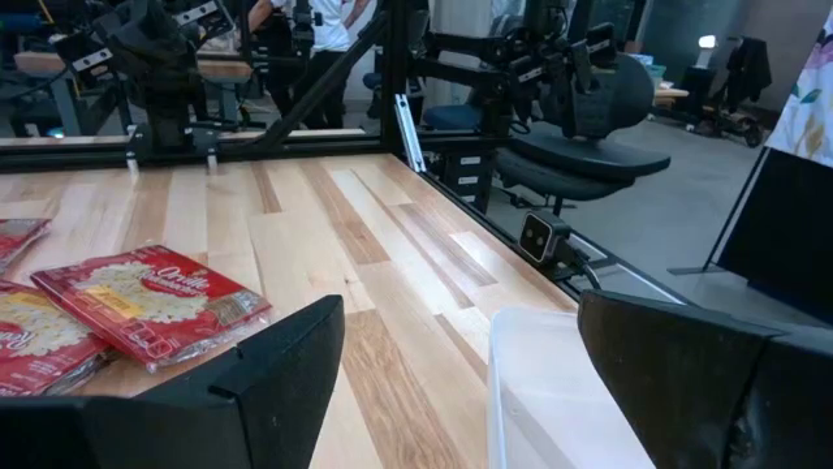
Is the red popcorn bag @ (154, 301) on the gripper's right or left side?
Left
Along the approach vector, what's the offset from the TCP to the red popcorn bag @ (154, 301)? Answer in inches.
7.7 inches
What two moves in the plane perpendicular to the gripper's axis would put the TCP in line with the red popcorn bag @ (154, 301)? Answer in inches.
8.7 inches to the left; 4.0 inches down
